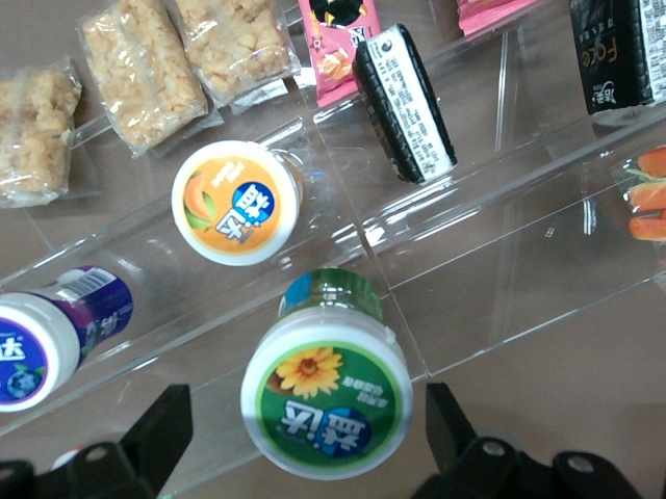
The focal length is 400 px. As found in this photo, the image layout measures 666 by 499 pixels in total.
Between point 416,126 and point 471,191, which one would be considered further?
point 471,191

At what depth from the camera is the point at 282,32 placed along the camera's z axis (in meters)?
0.28

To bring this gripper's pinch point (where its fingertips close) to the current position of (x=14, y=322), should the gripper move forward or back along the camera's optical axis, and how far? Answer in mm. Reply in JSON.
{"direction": "forward", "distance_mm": 28}

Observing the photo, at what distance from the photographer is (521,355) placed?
1.221 feet

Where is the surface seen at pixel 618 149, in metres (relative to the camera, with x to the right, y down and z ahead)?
(0.138, -0.050, 0.195)

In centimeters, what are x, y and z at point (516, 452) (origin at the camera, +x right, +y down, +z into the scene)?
(4.3, 4.9, 9.6)

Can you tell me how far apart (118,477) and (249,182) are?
116 millimetres

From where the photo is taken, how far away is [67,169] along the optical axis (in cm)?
29.8

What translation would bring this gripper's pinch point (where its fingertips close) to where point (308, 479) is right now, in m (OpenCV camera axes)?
(-0.019, 0.176, 0.242)

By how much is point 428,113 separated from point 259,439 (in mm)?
158

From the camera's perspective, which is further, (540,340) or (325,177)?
(540,340)

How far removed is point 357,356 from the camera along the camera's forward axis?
0.12 m

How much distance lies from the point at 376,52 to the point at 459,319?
254mm

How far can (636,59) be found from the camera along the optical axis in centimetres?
19.3

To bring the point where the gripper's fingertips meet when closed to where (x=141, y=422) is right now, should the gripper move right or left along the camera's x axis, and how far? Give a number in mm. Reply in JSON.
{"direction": "left", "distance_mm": 46}

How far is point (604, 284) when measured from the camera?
1.191 feet

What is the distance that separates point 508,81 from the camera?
324 millimetres

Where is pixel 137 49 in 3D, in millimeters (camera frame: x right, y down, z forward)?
(-144, -146, 287)

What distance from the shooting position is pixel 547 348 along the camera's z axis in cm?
37.1

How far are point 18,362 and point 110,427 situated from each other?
9.3 centimetres

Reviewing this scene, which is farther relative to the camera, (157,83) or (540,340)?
(540,340)

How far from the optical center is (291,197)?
0.574 feet

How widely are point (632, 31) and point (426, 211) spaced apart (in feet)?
0.60

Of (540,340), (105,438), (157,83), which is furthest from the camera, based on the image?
(540,340)

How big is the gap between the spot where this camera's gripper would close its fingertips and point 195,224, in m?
0.09

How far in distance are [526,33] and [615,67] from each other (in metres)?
0.14

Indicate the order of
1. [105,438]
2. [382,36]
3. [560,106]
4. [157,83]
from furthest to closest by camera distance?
[560,106] → [157,83] → [105,438] → [382,36]
